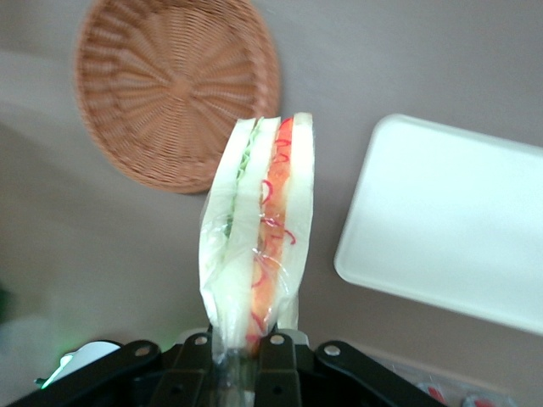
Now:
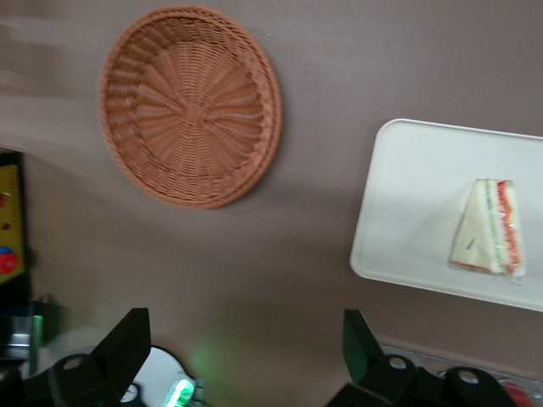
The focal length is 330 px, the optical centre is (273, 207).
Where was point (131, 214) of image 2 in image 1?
[100, 193]
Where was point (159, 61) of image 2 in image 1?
[147, 25]
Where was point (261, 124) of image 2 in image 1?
[253, 107]
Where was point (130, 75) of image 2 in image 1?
[112, 36]
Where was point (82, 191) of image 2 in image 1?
[45, 162]
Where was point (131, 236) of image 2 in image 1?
[97, 217]
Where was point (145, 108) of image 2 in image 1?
[126, 77]
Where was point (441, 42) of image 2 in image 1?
[449, 40]
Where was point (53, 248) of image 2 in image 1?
[5, 224]
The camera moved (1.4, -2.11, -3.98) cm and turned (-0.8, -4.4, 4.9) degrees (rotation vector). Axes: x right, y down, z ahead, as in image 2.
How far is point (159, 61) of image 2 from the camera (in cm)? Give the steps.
In image 1: (147, 25)
Lens distortion: small
Corrected for the turn = (147, 25) rotated by (0.8, 4.4, -4.9) degrees = (160, 34)
Shift in y = 34 − 61 = -27 px
Pixels from centre = 34 − 207 = -173 px
Depth = (focal length × move down − pixels from centre × move ahead) ÷ shift = (330 × (-2.11) − (-173) × (-3.98)) ÷ (-27) = (-696.3 − 688.54) ÷ (-27) = -1384.84 ÷ (-27) = 51.3 cm
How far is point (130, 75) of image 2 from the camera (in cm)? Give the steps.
In image 1: (112, 36)
Lens distortion: small
Corrected for the turn = (112, 36) rotated by (0.8, 4.4, -4.9) degrees = (128, 49)
Shift in y = 49 − 75 = -26 px
Pixels from centre = 49 − 207 = -158 px
Depth = (focal length × move down − pixels from centre × move ahead) ÷ shift = (330 × (-2.11) − (-158) × (-3.98)) ÷ (-26) = (-696.3 − 628.84) ÷ (-26) = -1325.14 ÷ (-26) = 51.0 cm
